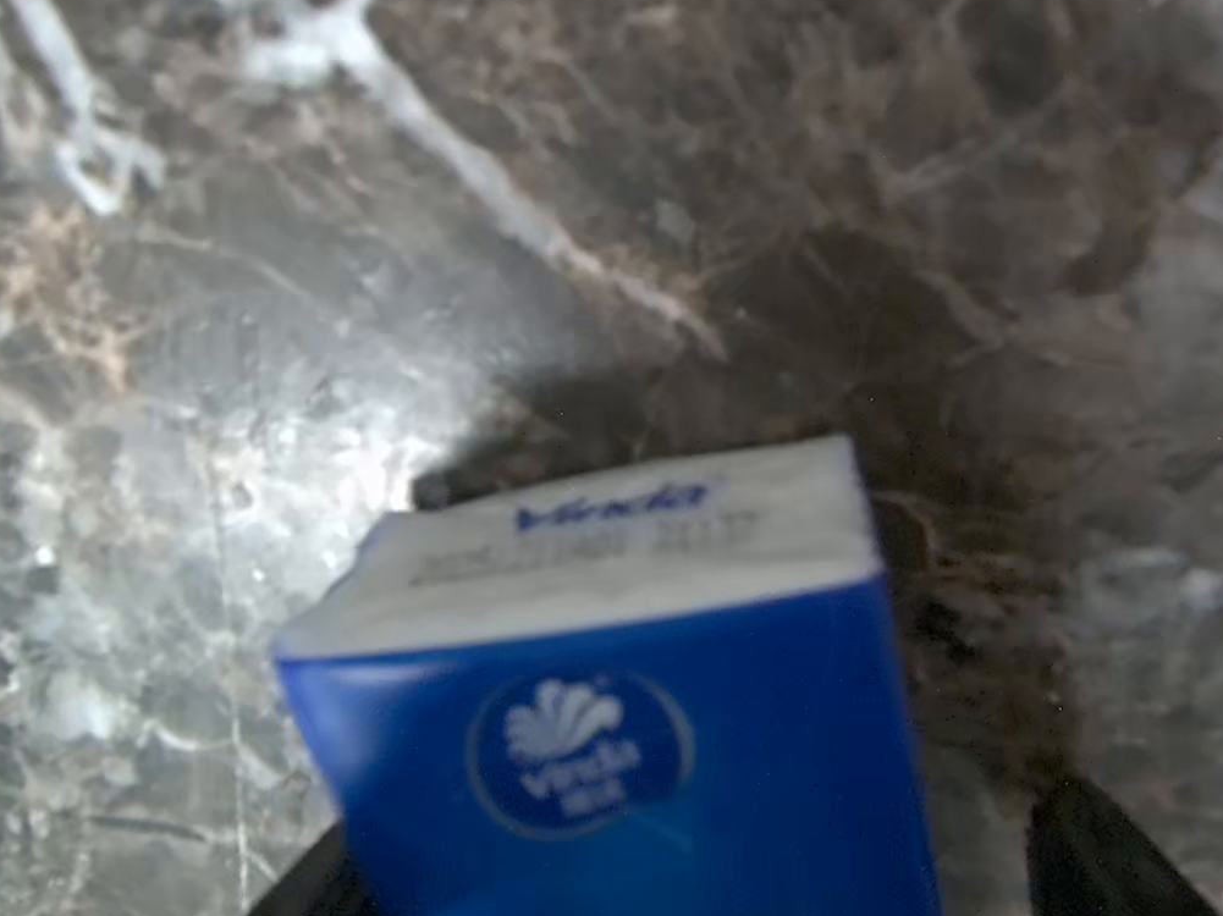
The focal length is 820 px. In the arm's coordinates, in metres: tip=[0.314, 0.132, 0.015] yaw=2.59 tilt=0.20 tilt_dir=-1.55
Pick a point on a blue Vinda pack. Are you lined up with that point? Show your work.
Blue Vinda pack: pixel (635, 772)
Going straight down, the gripper lands at: (723, 814)
Gap right in the picture ~ -0.005 m
Gap up in the picture ~ 0.026 m
Picture right, in the arm's axes = (cos(yaw), sin(yaw)) = (cos(2.59), sin(2.59)) = (-0.852, 0.524)
Picture up, in the arm's axes = (-sin(yaw), cos(yaw)) = (-0.524, -0.852)
Move = gap right * picture right + gap up * picture up = -0.005 * (-0.852, 0.524) + 0.026 * (-0.524, -0.852) = (-0.009, -0.025) m
Goal = tip + move = (0.314, 0.132) + (-0.009, -0.025) = (0.305, 0.107) m
Length of the move = sqrt((-0.009)**2 + (-0.025)**2) = 0.027 m
Lined up (within 0.02 m)? 0.027 >= 0.02, so no
